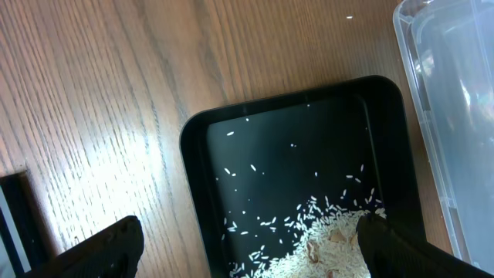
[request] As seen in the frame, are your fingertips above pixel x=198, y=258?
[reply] Yes.
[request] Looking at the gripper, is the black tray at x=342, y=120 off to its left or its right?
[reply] Pretty sure it's right.
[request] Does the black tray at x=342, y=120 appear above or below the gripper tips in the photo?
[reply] In the photo, the black tray at x=342, y=120 is above the gripper tips.
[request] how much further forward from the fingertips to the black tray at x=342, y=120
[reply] Roughly 15.8 cm.
